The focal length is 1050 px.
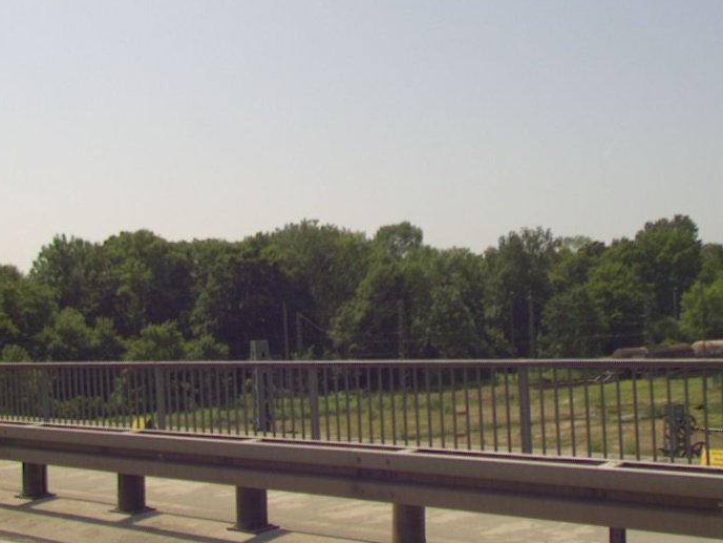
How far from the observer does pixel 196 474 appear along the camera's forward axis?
718cm

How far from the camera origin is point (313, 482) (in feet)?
21.6

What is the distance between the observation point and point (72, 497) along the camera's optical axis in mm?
9380

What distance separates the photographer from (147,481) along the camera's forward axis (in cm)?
741

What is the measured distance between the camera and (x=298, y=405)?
34.1 feet

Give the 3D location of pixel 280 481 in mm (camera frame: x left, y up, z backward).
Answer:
(534, -1325, -6691)

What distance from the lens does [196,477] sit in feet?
23.5

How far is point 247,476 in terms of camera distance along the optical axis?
692 cm

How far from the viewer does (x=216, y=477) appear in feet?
23.2

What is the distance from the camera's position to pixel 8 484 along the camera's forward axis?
10.3 meters
